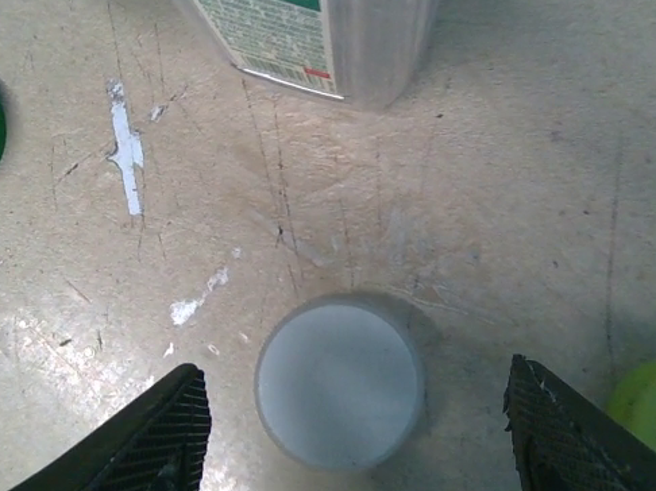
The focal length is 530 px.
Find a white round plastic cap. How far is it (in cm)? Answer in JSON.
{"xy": [339, 370], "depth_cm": 12.5}
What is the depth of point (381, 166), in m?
0.14
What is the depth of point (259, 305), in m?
0.14
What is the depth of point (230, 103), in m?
0.14
